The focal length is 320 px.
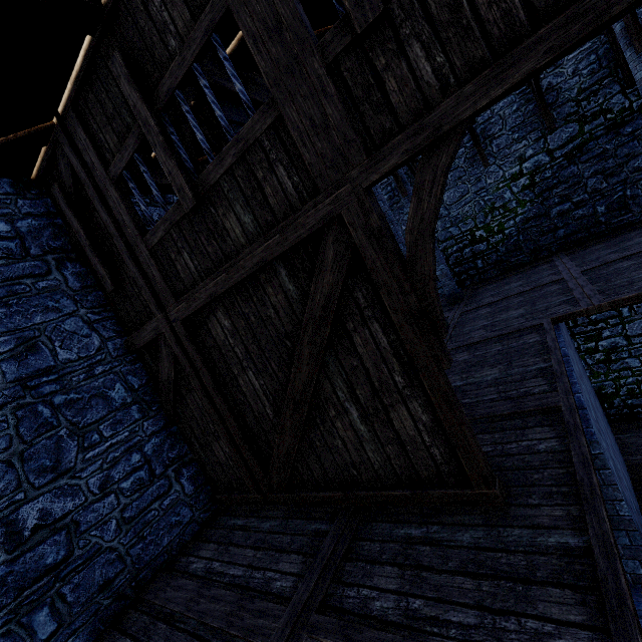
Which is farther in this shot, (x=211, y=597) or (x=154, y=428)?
(x=154, y=428)

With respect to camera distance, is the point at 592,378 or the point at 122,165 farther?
the point at 592,378

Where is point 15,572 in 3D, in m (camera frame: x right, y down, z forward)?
(-3.33, 2.74, 3.50)

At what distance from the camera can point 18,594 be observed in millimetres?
3461

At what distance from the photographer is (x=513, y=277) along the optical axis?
11023 millimetres

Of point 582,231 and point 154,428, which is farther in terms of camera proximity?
point 582,231

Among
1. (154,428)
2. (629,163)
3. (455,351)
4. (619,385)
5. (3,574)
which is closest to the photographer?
(3,574)

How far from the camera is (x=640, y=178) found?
965cm

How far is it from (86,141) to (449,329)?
27.1 ft

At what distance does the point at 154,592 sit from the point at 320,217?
16.1ft

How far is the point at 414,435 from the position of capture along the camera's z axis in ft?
10.0

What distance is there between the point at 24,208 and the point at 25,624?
519cm

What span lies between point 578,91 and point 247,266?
1294 centimetres

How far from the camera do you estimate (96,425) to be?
448 centimetres

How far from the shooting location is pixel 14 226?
4.53m

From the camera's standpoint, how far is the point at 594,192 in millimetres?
10445

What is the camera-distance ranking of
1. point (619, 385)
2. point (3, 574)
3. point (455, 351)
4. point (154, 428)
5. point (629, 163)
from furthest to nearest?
point (619, 385)
point (629, 163)
point (455, 351)
point (154, 428)
point (3, 574)

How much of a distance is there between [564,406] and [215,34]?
512cm

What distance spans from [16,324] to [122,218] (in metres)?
1.98

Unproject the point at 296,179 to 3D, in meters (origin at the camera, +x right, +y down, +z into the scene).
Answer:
(-0.21, -1.23, 2.78)

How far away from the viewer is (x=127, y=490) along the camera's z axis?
4.50 meters

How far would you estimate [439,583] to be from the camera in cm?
251

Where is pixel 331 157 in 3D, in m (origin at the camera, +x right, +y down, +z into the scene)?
(0.08, -1.29, 2.53)
